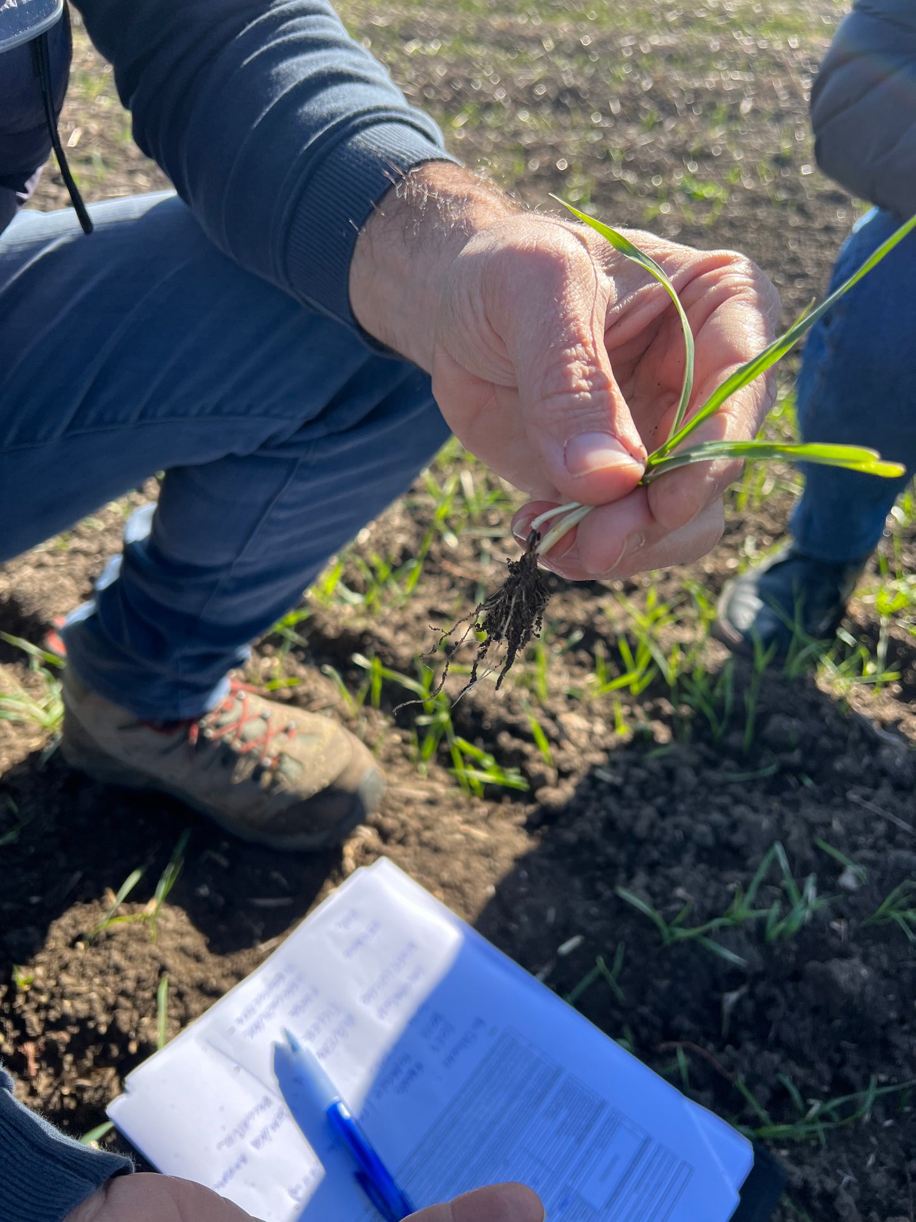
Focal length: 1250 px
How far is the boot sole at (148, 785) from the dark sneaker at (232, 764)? around 7.7 cm
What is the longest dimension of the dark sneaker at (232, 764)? around 25.4 cm
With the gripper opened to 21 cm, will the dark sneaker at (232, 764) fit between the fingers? yep
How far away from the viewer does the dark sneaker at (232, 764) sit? around 98.2 cm
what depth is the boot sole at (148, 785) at around 100.4 cm
